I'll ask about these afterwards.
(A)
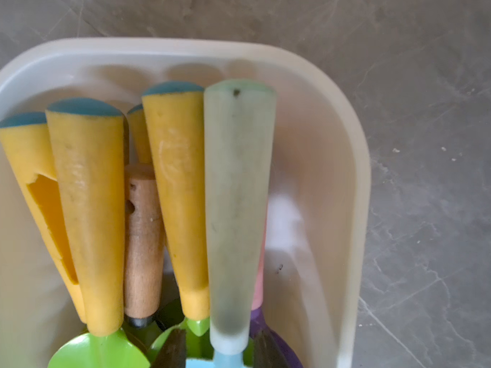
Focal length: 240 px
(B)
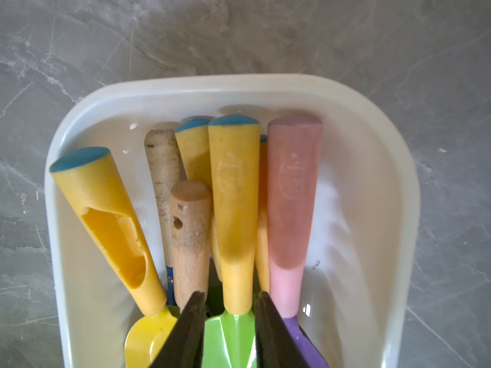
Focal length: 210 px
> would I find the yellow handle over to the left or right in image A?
left
